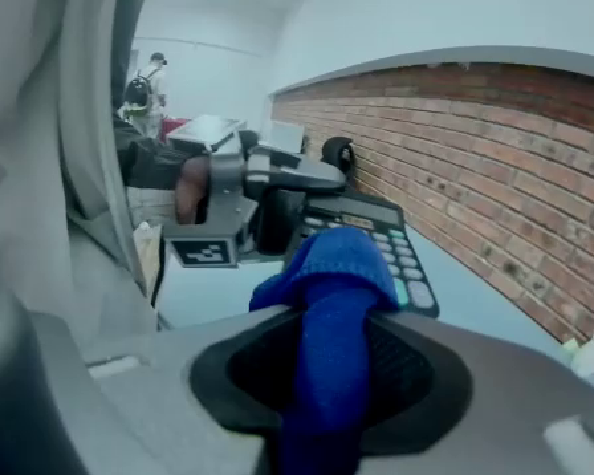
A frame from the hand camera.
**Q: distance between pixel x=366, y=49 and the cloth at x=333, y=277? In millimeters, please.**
1161 mm

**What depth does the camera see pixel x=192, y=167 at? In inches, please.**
6.8 in

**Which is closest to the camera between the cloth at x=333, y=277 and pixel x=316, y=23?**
the cloth at x=333, y=277

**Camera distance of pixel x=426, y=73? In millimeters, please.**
558 mm

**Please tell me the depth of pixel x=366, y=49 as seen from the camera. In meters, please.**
0.698 m

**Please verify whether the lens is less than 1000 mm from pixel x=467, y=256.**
yes

